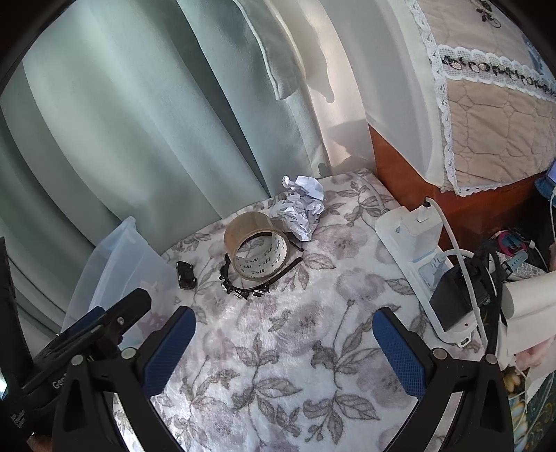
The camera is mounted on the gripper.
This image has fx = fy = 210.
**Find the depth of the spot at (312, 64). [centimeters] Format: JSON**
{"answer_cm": 24.8}

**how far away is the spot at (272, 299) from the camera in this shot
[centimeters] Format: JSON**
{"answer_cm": 28.0}

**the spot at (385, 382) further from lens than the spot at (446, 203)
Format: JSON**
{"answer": false}

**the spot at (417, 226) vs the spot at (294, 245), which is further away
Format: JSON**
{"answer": "spot at (294, 245)"}

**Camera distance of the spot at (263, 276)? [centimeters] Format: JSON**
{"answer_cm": 30.5}

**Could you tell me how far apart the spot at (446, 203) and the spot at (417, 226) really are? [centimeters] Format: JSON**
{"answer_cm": 6.8}

